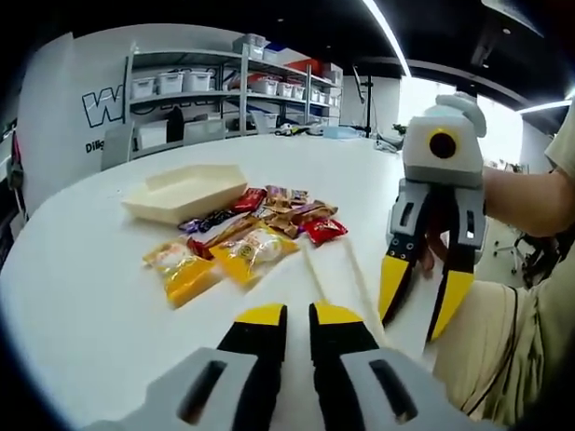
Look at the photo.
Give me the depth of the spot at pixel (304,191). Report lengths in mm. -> 309 millimeters.
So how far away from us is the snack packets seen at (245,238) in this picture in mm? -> 176 millimeters.
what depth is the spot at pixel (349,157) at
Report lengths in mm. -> 631 millimeters.
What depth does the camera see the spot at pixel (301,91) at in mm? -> 2989 millimeters.
